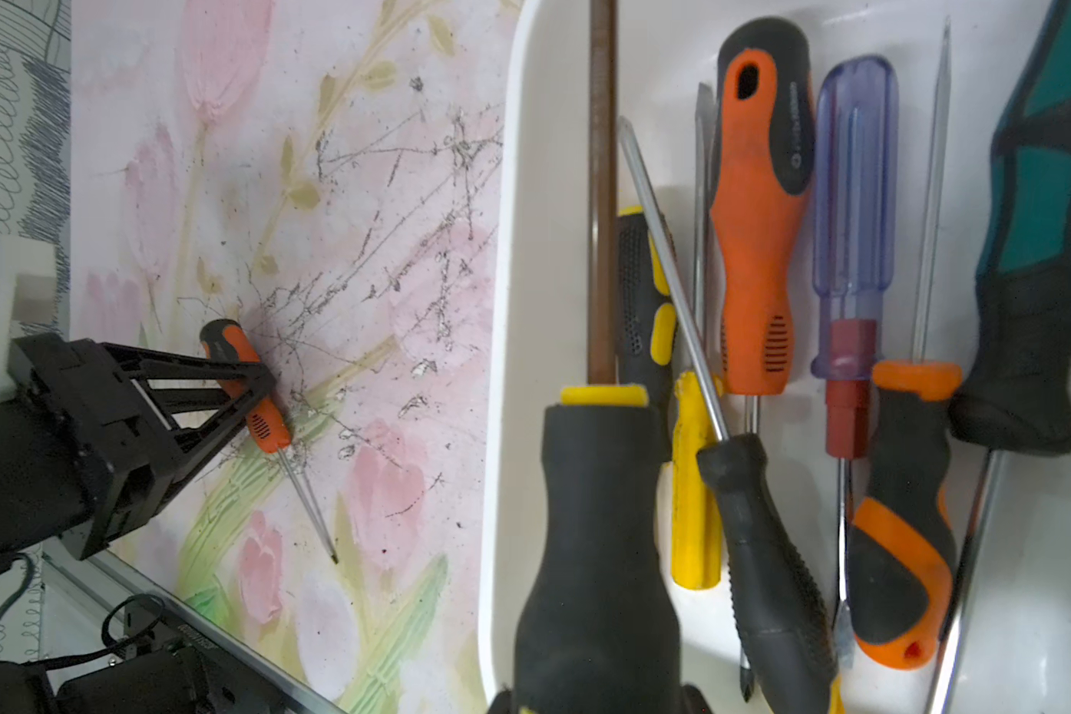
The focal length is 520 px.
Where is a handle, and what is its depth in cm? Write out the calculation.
Position in the image: (764, 122)
Edges: (711, 204), (804, 209)
Apparent size = √((804 - 711)² + (209 - 204)²) = 93 px
Real size ≈ 2.7 cm
Depth = focal length · real size / apparent size = 520 · 2.7 / 93 = 15.1 cm
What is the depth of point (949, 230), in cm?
15.0
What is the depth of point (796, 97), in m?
0.146
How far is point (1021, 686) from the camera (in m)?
0.146
